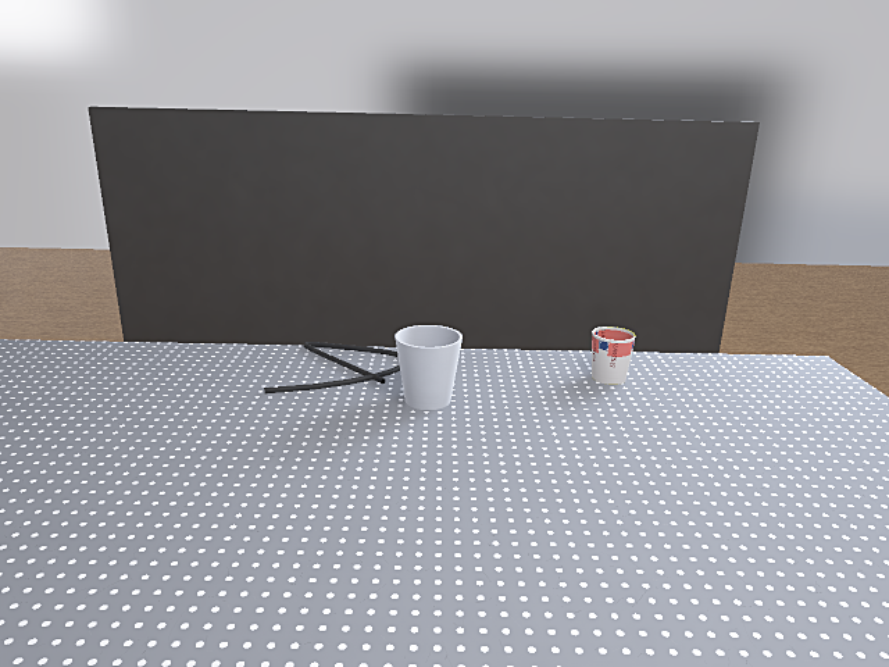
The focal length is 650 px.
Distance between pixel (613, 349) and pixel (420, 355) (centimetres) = 23.9 cm
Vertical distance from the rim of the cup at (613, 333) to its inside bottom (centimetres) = 5.6 cm
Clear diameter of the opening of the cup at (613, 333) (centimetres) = 4.7 cm
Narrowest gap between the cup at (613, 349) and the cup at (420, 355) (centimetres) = 17.1 cm
